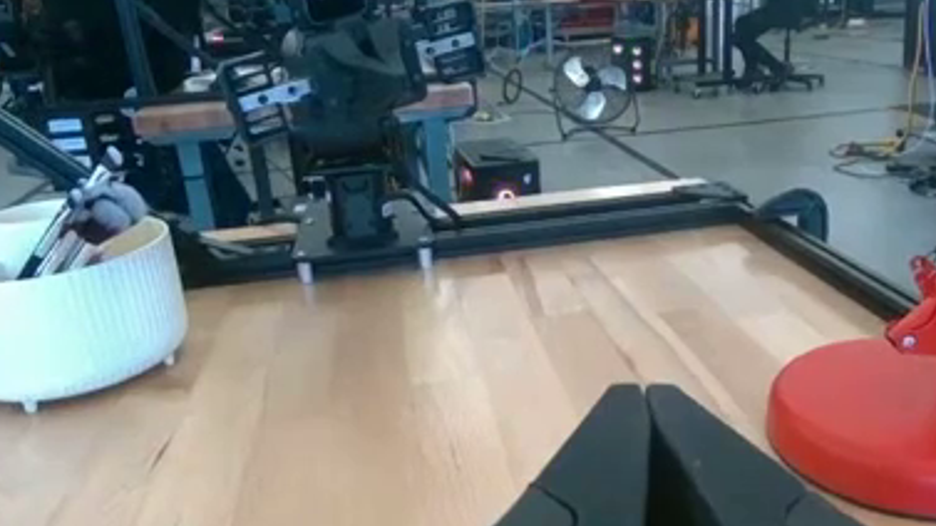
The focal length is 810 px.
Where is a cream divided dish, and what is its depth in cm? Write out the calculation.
Pixel: (50, 338)
Endpoints: (26, 206), (86, 393)
Apparent span = sqrt((86 - 26)^2 + (393 - 206)^2) = 196 px
Physical span: about 12.6 cm
Distance from the camera = focal length * physical span / apparent span = 810 * 12.6 / 196 = 52.1 cm
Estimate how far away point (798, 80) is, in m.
5.083
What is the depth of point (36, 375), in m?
0.497
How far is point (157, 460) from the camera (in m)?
0.458
